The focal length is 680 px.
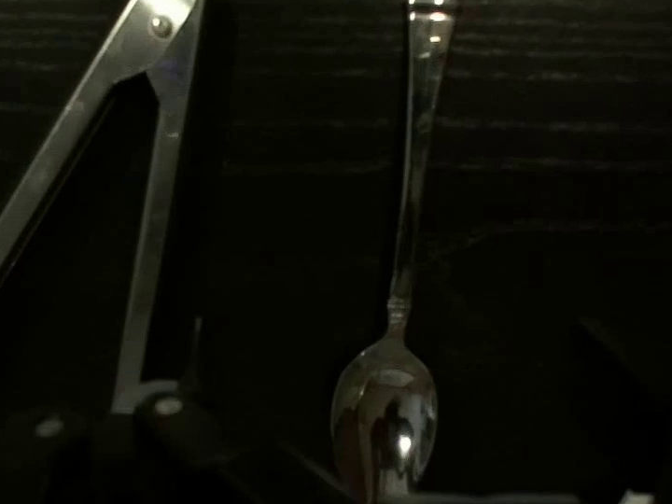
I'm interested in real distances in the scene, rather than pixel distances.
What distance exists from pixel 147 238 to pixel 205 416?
97mm

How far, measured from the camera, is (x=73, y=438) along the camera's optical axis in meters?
0.102

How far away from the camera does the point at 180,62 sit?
184mm

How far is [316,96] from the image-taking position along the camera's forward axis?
20.4cm

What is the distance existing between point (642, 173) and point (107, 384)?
18.3cm

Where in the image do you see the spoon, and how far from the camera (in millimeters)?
(403, 259), 218 millimeters

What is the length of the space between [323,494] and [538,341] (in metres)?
0.158

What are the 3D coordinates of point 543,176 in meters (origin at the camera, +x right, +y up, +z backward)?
(0.062, 0.023, -0.216)

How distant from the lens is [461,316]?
0.745ft

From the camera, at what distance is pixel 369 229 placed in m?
0.216

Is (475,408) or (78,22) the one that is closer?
(78,22)

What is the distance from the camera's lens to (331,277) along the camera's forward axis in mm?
220

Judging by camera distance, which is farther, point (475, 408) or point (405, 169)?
point (475, 408)

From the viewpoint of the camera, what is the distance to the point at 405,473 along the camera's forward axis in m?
0.224

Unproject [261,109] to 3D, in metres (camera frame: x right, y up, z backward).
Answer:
(-0.022, 0.042, -0.204)

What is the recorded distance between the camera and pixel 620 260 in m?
0.225

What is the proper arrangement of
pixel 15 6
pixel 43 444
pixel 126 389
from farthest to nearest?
pixel 126 389, pixel 15 6, pixel 43 444

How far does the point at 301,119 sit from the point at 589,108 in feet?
0.277
